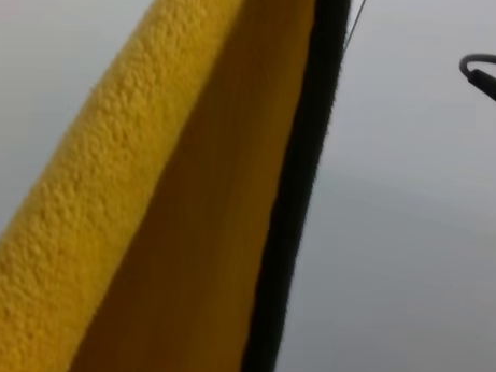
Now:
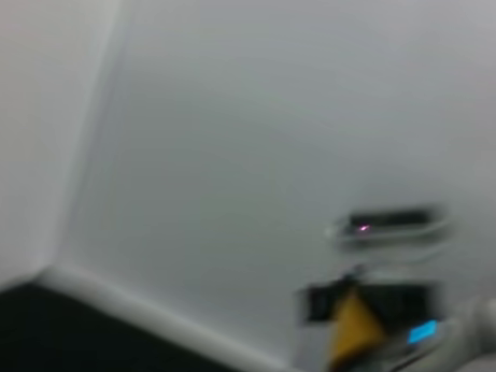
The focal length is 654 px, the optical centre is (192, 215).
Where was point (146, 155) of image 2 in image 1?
[344, 252]
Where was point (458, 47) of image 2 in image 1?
out of view
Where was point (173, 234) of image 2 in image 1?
[374, 346]
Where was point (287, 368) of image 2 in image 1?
out of view
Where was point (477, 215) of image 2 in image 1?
out of view
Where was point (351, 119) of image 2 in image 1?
out of view
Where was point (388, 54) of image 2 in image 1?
out of view
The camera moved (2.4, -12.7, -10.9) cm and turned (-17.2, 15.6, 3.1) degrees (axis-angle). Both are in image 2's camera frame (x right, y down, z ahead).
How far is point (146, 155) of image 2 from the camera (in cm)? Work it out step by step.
In image 1: (344, 252)
Lens distortion: small
Corrected for the turn = (344, 252) rotated by (17.2, -15.6, -3.1) degrees = (160, 49)
Disparity in y = 49 - 155 = -106 px
Pixels from centre = 49 - 215 = -166 px
Depth = (focal length × move down - pixels from centre × move ahead) / disparity = (654 × (-12.7) - (-166) × (-10.9)) / (-106) = (-8305.8 - 1809.4) / (-106) = -10115.2 / (-106) = 95.4 cm
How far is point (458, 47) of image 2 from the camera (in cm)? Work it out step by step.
In image 1: out of view, so can't triangulate
Estimated depth ≈ 90.2 cm
